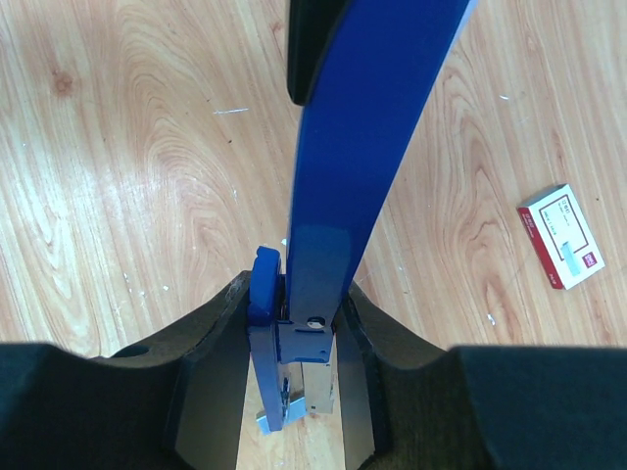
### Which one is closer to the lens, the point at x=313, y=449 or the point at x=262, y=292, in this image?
the point at x=262, y=292

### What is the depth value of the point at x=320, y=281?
3.7 inches

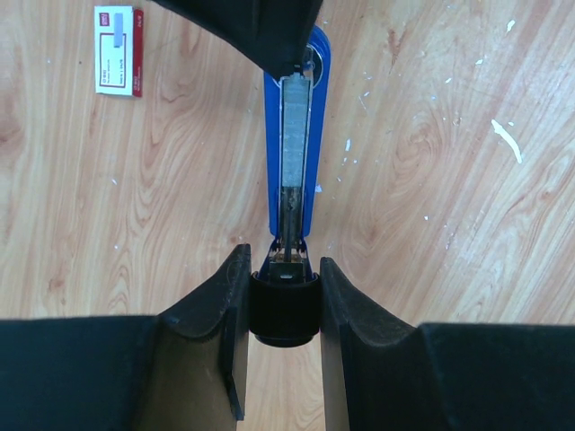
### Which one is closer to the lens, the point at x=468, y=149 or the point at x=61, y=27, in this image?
the point at x=468, y=149

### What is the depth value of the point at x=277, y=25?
5.8 inches

